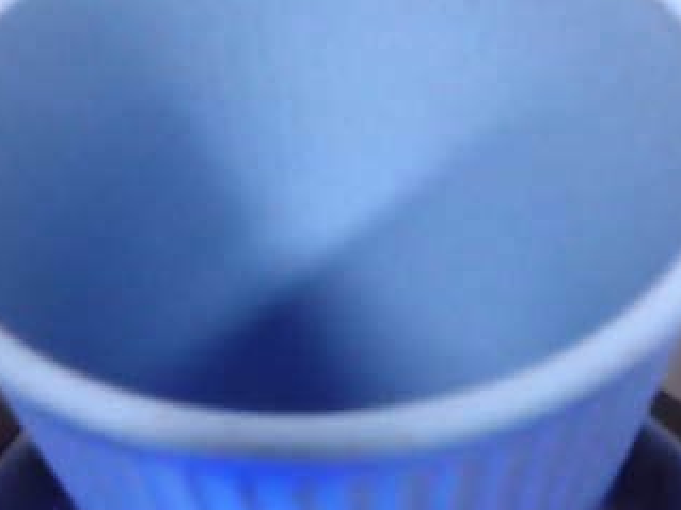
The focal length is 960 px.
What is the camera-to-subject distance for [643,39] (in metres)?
0.09

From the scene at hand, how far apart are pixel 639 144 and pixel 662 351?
0.109 feet

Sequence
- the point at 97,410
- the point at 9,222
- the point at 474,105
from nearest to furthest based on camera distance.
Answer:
the point at 97,410, the point at 9,222, the point at 474,105

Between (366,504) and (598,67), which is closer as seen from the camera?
(366,504)

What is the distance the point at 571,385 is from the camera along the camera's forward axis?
0.203 ft

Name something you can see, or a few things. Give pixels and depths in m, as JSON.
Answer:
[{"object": "cup", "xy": [327, 310], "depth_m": 0.145}]

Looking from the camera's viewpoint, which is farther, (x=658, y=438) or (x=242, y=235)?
(x=242, y=235)

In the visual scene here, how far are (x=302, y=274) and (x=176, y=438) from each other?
3.16 inches

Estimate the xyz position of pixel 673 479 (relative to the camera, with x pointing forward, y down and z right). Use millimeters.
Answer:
(105, 24, 36)

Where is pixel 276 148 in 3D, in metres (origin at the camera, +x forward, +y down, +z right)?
(0.127, -0.014, -0.009)

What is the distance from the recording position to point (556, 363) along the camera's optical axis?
0.207 ft

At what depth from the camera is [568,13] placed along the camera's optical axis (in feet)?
0.33

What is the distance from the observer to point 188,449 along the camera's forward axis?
0.201 feet

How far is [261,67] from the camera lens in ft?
0.39

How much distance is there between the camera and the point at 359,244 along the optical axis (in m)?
0.14

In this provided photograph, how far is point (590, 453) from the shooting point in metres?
0.07

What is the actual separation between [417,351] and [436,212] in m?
0.03
